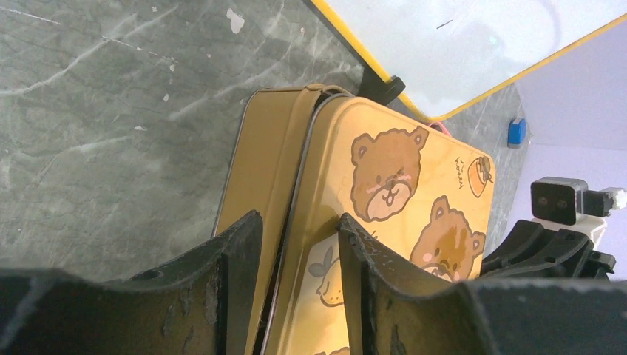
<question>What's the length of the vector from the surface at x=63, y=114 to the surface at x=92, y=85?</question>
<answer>17 mm</answer>
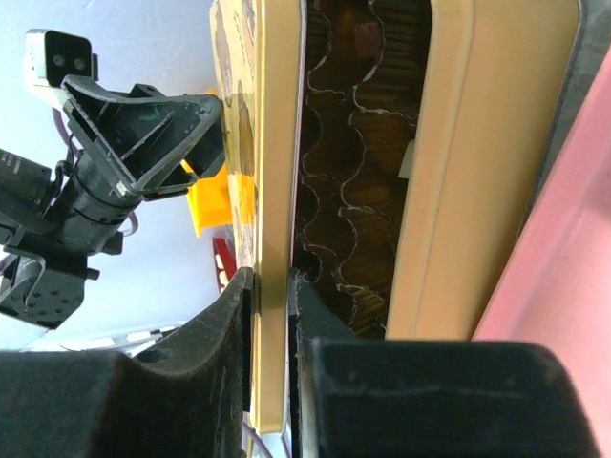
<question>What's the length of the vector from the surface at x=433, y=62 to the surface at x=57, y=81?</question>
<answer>298 mm</answer>
